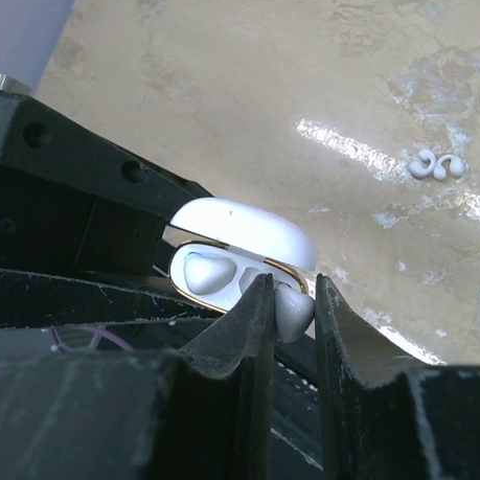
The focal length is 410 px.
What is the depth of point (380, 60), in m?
0.417
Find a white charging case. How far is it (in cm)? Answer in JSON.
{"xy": [255, 238], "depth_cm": 13.3}
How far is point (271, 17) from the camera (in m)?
0.467
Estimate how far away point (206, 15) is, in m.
0.501
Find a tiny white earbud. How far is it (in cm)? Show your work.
Pixel: (209, 275)
Opposite edges: (184, 273), (234, 273)
Apparent size = 234 - 184 = 50 px
Real size: about 1.8 cm
Distance from the camera = focal length * real size / apparent size = 410 * 1.8 / 50 = 14.8 cm
